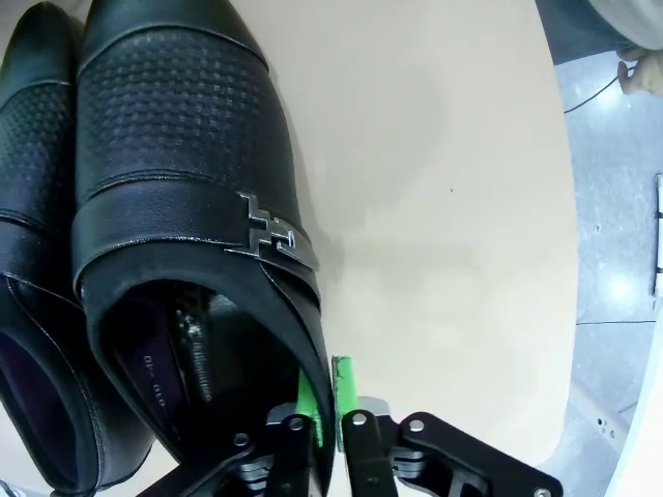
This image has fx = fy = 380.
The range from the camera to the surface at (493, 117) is 18cm.
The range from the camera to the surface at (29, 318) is 11cm.
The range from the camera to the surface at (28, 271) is 11cm.
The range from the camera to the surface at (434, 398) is 22cm.
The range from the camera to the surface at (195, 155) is 10cm.
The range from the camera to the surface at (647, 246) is 110cm.
